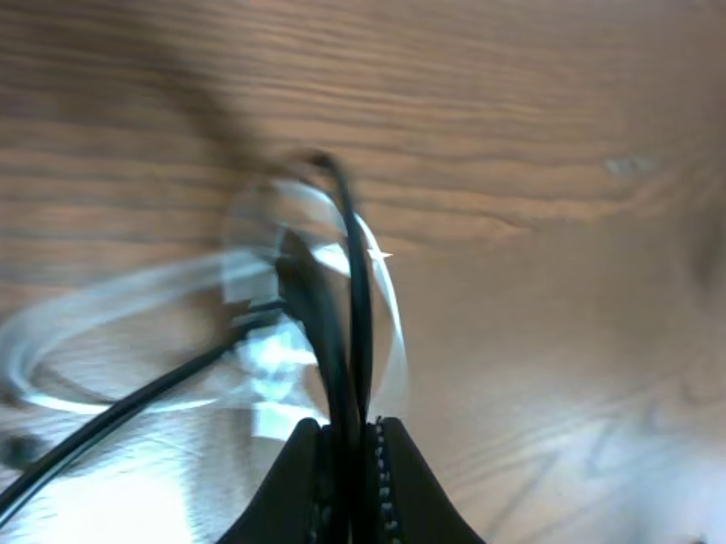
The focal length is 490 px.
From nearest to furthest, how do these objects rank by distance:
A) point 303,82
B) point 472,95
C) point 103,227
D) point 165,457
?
point 103,227
point 165,457
point 303,82
point 472,95

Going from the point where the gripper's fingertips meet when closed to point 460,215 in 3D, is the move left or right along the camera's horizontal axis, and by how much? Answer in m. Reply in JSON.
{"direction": "right", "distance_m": 0.066}

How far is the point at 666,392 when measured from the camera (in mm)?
497

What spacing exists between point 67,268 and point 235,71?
0.117 meters

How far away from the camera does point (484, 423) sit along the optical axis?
34.7cm

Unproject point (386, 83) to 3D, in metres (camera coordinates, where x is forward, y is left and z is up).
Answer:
(0.281, -0.013, 0.108)

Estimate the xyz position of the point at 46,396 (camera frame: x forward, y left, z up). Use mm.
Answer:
(196, 129, -51)

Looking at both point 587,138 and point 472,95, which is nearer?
point 472,95

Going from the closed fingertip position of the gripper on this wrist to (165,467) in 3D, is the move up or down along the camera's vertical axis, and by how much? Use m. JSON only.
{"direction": "down", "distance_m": 0.057}

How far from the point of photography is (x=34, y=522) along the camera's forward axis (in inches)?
7.71

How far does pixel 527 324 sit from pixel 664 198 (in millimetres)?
223

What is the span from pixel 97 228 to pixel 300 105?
11.5cm

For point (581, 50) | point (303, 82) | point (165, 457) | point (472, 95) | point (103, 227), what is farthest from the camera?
point (581, 50)

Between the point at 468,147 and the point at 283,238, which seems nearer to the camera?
the point at 283,238

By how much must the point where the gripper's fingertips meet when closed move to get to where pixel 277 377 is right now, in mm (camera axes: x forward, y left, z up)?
(158, 41, -20)

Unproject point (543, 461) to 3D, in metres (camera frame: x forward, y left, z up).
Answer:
(0.389, -0.142, -0.150)

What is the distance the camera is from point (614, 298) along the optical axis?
430 mm

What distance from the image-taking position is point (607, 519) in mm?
449

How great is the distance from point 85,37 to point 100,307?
11.1 centimetres

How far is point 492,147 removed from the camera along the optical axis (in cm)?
33.3

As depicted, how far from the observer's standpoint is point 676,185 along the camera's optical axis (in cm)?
48.1

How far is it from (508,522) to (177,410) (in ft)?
0.894

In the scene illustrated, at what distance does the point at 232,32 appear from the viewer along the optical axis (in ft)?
0.753

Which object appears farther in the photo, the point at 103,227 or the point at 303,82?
the point at 303,82

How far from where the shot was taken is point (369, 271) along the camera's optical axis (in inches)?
11.12

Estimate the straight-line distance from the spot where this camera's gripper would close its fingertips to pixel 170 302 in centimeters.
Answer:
15.3

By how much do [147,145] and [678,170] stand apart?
0.485m
